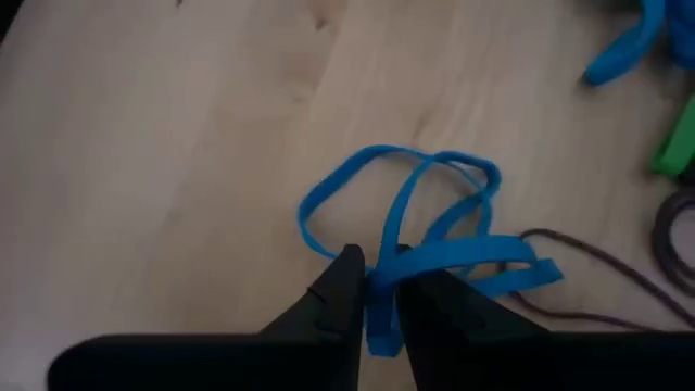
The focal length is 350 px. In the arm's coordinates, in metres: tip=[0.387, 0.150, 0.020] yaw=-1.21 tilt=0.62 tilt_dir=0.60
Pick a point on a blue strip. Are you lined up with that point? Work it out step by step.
Blue strip: at (469, 251)
Going straight down, the gripper lands at: (385, 262)
Offset right in the image ≈ 0.024 m
Offset up in the image ≈ 0.001 m
Image right, in the arm's axes = (cos(yaw), sin(yaw)) = (cos(-1.21), sin(-1.21)) = (0.353, -0.936)
Image up, in the arm's axes = (-sin(yaw), cos(yaw)) = (0.936, 0.353)
Move = offset right · image right + offset up · image up = 0.024 · (0.353, -0.936) + 0.001 · (0.936, 0.353) = (0.009, -0.022) m
New position = tip + move = (0.387, 0.150) + (0.009, -0.022) = (0.396, 0.128) m
Distance to move = √(0.009² + (-0.022)²) = 0.024 m
Lined up (within 0.02 m)? 0.024 ≥ 0.02, so no
